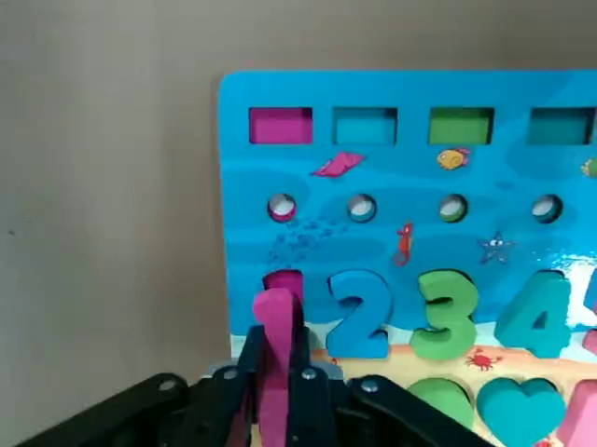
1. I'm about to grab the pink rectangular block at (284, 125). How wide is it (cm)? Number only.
1.5
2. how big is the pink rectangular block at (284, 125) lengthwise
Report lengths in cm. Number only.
2.6
